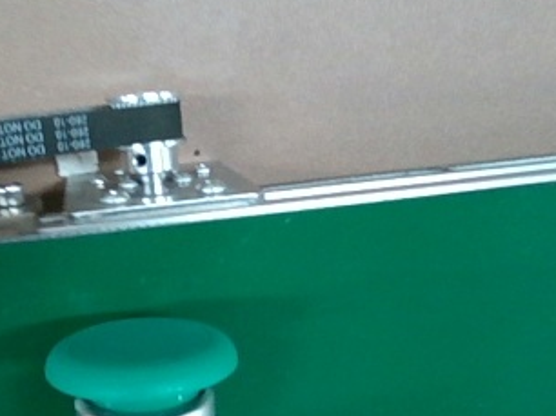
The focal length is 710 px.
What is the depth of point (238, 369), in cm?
18.4
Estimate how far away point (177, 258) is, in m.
0.171
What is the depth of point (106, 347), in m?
0.150
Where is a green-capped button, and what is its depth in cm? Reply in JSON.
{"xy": [140, 367], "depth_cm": 13.9}
